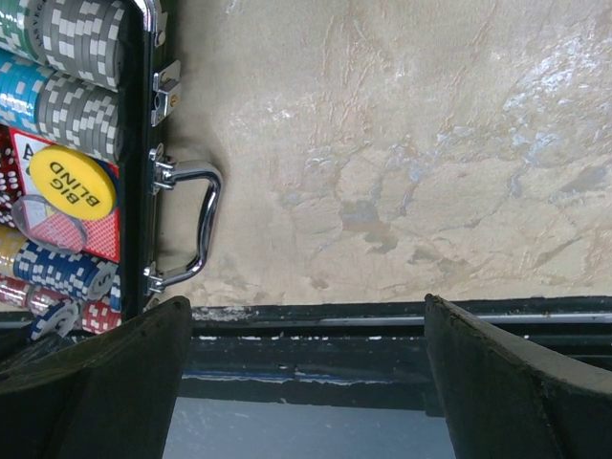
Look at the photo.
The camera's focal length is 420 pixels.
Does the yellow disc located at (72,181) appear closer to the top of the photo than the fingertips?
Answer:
Yep.
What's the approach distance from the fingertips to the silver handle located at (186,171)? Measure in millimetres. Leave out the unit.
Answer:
107
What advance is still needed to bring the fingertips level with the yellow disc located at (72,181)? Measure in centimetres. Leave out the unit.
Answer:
10.2
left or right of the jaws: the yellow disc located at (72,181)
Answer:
left
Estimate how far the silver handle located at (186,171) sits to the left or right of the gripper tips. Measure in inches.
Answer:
left: 2.7
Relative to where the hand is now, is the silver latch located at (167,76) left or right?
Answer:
left
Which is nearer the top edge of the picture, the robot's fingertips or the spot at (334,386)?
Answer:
The robot's fingertips.
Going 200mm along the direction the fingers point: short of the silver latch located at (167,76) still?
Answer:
Nope.
